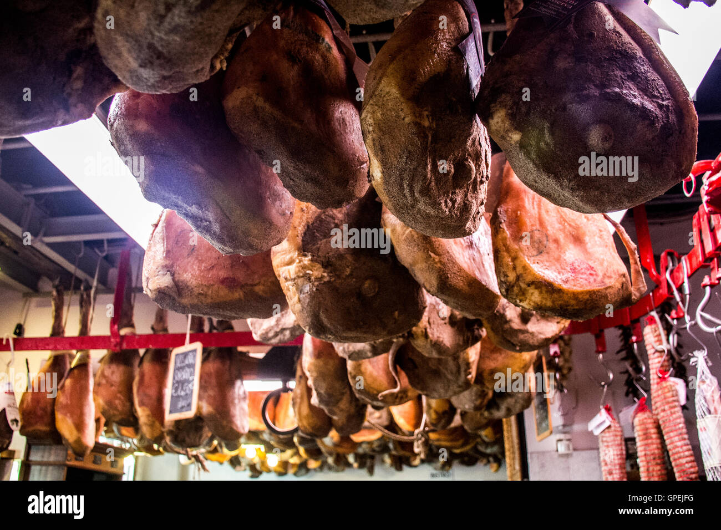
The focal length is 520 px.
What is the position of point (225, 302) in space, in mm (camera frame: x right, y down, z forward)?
(-369, 104, 1431)

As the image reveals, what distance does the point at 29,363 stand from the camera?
6.06 m

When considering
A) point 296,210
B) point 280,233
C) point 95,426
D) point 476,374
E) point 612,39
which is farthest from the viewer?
point 95,426

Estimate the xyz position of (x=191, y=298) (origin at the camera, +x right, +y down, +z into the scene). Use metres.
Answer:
(-0.45, 0.09, 1.40)

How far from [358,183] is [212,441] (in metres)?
3.82

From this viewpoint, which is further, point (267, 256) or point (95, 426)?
point (95, 426)

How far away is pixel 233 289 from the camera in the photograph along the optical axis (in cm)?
143

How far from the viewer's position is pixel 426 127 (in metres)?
0.80

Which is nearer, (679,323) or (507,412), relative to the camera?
(507,412)

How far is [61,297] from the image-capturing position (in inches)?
161

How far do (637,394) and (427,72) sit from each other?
133 inches

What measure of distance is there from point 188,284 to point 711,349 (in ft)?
12.5

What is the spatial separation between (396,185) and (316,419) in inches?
117

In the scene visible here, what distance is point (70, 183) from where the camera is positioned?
4.23m

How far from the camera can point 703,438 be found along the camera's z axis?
2.31 m

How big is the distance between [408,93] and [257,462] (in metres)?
8.60

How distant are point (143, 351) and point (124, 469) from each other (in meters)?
5.04

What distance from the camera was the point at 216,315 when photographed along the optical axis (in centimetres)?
147

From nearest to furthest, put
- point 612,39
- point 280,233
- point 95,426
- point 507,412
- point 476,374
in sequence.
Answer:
point 612,39 → point 280,233 → point 476,374 → point 507,412 → point 95,426

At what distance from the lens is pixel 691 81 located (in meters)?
1.64

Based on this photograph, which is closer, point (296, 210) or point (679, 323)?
point (296, 210)

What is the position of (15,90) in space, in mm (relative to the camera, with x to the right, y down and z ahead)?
(-411, -209, 624)

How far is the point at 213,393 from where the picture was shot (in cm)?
357
